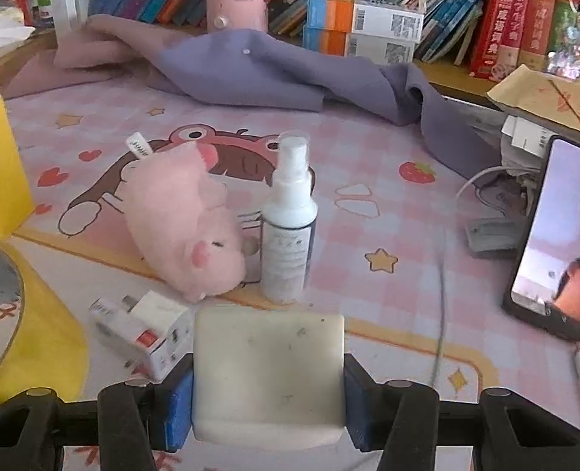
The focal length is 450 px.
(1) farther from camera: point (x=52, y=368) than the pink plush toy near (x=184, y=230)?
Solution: no
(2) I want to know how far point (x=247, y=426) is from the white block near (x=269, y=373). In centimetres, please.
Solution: 1.6 centimetres
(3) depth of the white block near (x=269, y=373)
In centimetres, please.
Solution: 12.2 centimetres
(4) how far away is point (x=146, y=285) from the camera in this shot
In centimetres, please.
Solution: 30.3 centimetres
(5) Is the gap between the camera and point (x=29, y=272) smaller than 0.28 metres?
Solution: yes
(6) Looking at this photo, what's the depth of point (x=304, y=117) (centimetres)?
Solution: 50.1 centimetres
